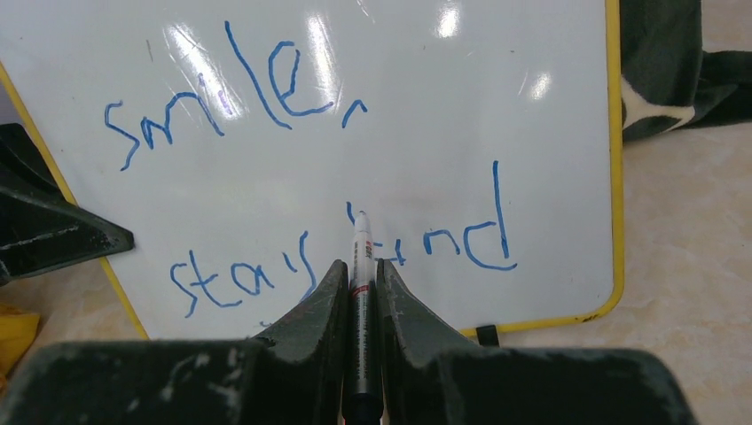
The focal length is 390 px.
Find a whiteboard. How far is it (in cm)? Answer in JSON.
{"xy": [244, 119], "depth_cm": 22.9}
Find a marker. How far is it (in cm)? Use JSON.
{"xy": [361, 387], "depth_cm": 8.9}
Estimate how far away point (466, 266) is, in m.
0.25
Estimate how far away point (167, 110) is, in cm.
23.2
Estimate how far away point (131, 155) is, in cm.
24.6
